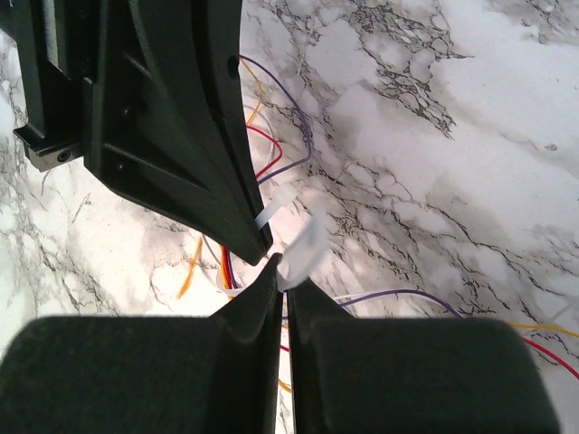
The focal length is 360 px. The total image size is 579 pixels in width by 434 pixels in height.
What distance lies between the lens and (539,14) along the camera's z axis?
8.83 inches

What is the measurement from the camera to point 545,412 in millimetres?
28

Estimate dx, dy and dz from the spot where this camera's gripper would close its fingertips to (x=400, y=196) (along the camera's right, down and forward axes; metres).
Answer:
(0.075, -0.032, 0.077)

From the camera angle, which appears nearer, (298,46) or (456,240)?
(456,240)

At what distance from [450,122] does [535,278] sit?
10.6 centimetres

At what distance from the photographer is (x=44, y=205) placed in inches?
12.28

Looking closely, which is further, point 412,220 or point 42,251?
point 42,251

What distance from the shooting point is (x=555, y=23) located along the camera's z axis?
220 millimetres

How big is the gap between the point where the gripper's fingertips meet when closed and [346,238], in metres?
0.091

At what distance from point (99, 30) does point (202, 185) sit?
0.203 ft

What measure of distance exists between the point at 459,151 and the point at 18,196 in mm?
371

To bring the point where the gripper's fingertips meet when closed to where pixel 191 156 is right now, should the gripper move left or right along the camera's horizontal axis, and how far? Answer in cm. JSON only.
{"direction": "left", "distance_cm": 3.3}

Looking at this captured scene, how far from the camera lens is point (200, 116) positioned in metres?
0.127

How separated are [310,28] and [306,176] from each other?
0.120 meters

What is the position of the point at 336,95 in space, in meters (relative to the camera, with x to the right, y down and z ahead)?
(0.032, -0.088, 0.253)

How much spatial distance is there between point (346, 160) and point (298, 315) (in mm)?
173

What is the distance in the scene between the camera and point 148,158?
14.3cm

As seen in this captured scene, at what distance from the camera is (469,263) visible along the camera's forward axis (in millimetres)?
207

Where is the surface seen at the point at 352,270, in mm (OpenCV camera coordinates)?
(39, 33, 225)

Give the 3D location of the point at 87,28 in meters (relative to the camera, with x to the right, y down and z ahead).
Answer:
(-0.062, -0.058, 0.107)

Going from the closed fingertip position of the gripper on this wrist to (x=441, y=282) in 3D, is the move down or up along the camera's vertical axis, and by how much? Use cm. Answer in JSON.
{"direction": "down", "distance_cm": 2.0}

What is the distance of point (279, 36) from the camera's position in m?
0.278

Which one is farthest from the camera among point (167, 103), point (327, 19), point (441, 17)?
point (327, 19)

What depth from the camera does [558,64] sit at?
215 millimetres

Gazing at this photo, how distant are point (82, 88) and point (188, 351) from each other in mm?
131

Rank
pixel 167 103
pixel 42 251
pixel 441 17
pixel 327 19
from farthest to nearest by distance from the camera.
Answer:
pixel 42 251 → pixel 327 19 → pixel 441 17 → pixel 167 103

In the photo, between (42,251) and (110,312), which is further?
(42,251)
